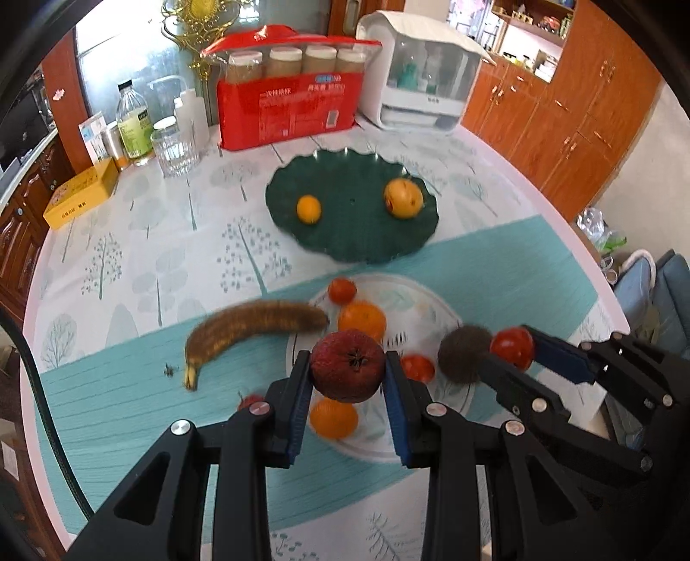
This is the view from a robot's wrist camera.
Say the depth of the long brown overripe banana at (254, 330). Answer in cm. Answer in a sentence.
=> The long brown overripe banana at (254, 330) sits 23.1 cm from the camera.
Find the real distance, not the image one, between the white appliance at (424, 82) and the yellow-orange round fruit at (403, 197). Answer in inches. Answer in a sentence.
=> The actual distance between the white appliance at (424, 82) and the yellow-orange round fruit at (403, 197) is close to 14.7 in.
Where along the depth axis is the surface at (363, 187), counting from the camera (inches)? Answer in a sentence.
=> The distance between the lens and the surface at (363, 187) is 15.1 in.
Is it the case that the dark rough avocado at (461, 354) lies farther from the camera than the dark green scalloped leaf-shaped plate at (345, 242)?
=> No.
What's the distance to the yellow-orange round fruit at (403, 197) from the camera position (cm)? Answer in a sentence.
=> The yellow-orange round fruit at (403, 197) lies at roughly 32.1 cm from the camera.
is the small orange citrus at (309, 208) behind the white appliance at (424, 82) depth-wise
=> No.
